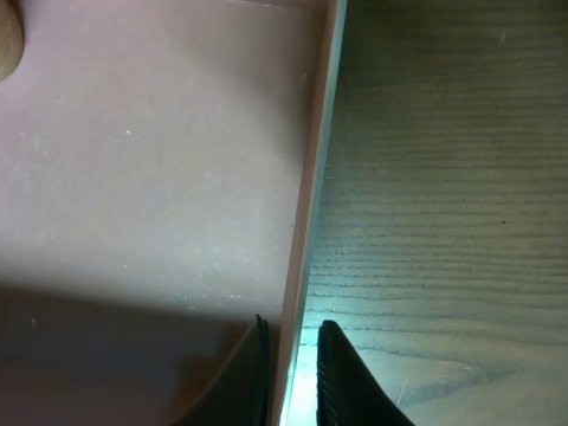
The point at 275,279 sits 18.7 cm from the camera.
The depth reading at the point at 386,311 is 19.0 cm.
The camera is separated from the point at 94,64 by 17.0 cm.
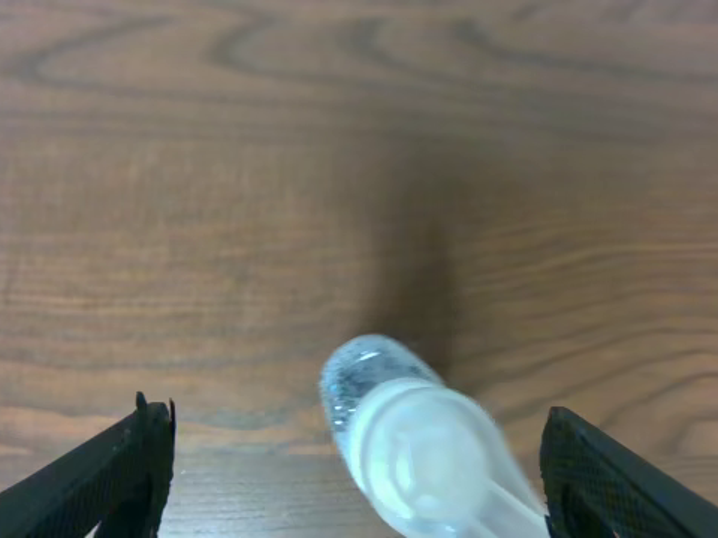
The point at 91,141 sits 31.4 cm from the camera.
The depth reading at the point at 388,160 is 31.5 cm.
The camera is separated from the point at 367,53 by 33.4 cm.
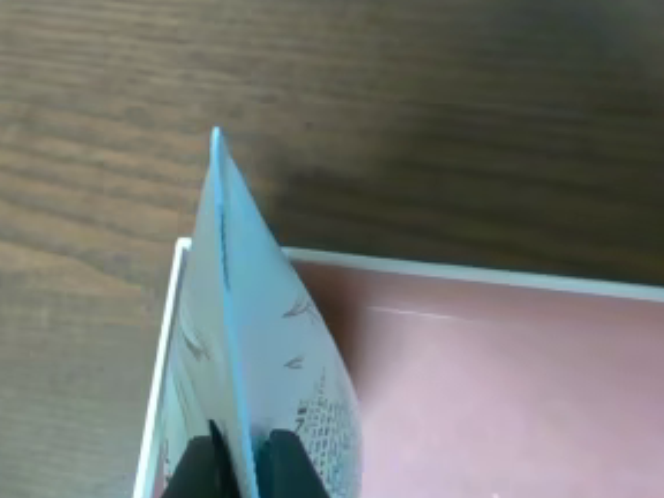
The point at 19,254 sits 29.7 cm from the camera.
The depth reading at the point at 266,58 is 31.4 cm.
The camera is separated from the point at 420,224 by 29.8 cm.
